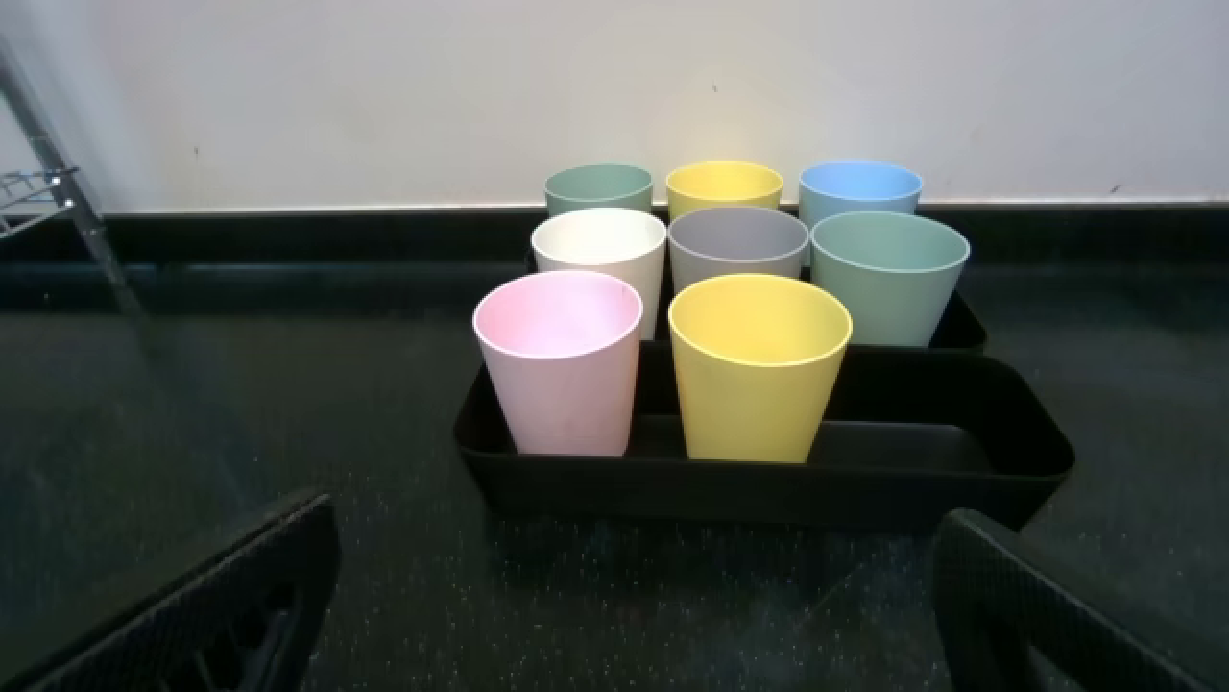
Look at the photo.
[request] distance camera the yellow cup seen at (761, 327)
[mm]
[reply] 293
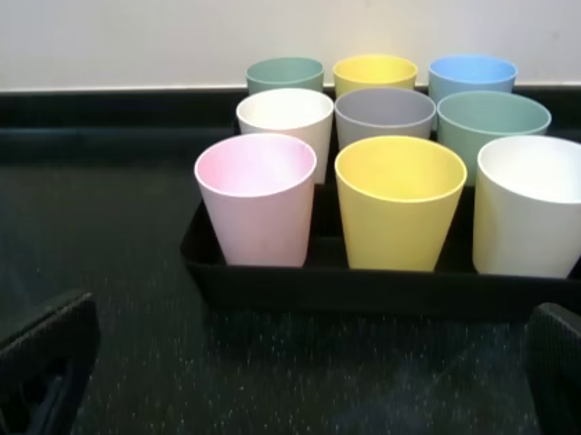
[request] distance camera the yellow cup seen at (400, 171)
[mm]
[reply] 293
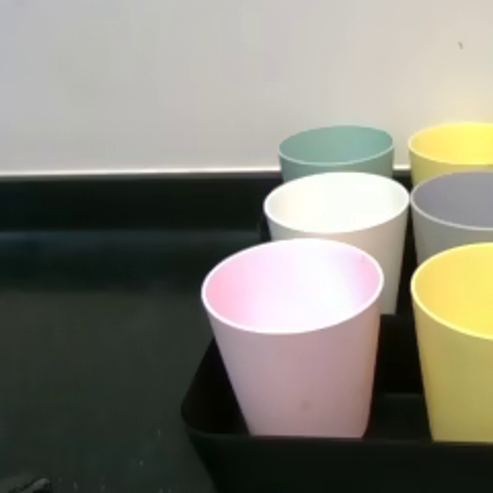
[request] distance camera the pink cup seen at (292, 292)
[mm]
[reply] 300
